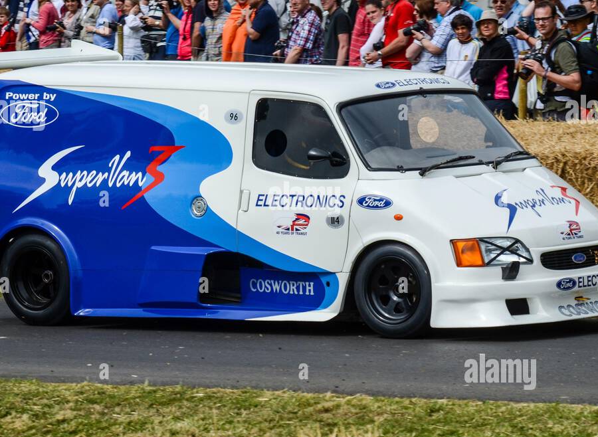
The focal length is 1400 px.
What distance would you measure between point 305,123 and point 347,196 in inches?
29.2

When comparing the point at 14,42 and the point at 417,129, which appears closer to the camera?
the point at 417,129

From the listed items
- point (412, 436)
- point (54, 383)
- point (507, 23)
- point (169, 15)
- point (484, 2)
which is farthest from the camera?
point (484, 2)

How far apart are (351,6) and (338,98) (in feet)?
26.1

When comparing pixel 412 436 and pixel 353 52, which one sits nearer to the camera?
pixel 412 436

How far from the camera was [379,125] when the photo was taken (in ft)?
34.1

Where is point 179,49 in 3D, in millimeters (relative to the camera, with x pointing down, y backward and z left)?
(-2337, -19355, 1649)

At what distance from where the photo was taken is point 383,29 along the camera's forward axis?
53.1 ft

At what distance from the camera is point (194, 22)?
1926 cm

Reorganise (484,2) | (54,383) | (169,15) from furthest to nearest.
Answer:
(484,2) > (169,15) > (54,383)

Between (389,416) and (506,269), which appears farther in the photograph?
(506,269)

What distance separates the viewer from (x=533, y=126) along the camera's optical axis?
1344 centimetres

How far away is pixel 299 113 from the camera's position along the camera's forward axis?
34.4ft

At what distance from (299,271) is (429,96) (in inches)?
69.0

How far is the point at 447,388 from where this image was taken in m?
8.26

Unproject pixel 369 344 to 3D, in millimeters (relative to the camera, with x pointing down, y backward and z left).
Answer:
(889, -9858, -499)

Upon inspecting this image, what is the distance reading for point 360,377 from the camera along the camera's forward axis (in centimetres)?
865

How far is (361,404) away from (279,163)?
3.10 meters

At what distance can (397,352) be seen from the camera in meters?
9.44

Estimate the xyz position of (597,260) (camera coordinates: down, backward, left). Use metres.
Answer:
(0.30, -10.08, -2.16)

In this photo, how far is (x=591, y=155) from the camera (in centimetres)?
1247

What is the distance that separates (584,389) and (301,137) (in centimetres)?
327

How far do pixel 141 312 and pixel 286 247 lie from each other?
1315 millimetres
